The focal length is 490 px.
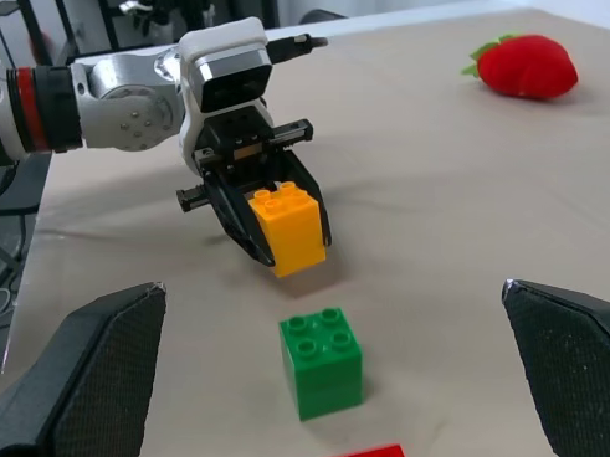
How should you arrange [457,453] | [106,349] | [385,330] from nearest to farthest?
[106,349] → [457,453] → [385,330]

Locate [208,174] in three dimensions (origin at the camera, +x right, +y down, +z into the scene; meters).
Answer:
(-0.061, -0.034, 0.311)

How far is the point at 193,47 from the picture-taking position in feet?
0.885

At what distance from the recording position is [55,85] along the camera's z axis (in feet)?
1.065

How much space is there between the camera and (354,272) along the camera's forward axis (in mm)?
307

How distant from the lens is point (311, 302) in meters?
0.286

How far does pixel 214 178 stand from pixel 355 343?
5.87 inches

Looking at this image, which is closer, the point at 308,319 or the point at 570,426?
the point at 570,426

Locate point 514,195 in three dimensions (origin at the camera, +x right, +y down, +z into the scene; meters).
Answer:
(0.156, -0.024, 0.371)

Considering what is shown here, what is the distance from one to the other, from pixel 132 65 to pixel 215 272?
156 mm

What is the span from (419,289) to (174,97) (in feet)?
0.695

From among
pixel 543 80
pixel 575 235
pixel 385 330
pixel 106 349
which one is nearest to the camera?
pixel 106 349

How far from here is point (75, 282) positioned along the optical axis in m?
0.315

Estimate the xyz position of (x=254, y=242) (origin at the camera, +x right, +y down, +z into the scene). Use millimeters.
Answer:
(-29, 8, 280)

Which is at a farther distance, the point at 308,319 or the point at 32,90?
the point at 32,90

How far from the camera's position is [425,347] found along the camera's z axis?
25.3 cm

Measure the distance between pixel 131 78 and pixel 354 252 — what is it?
0.623 feet

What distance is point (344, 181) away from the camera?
1.316 ft

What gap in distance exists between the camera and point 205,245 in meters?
0.342

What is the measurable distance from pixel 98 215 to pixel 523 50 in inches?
17.31

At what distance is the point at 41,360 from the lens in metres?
0.067

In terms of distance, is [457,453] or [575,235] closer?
[457,453]

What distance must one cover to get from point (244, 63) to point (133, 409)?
0.738ft
